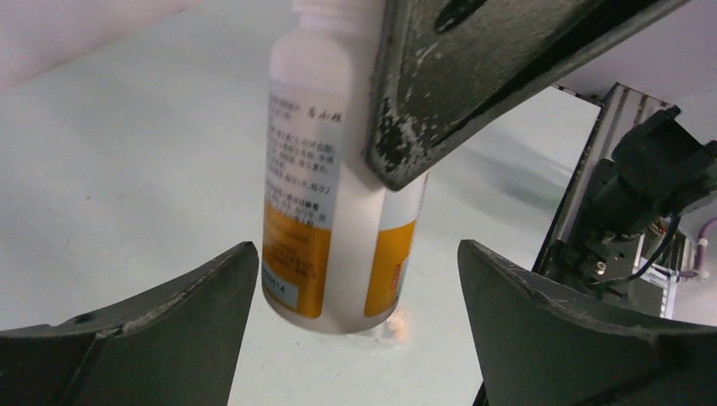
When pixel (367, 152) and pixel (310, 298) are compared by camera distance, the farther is pixel (310, 298).
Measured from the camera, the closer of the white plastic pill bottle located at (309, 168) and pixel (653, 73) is the white plastic pill bottle located at (309, 168).
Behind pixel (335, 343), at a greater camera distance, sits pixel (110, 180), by 3.4 inches.
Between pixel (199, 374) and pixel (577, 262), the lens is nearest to pixel (199, 374).
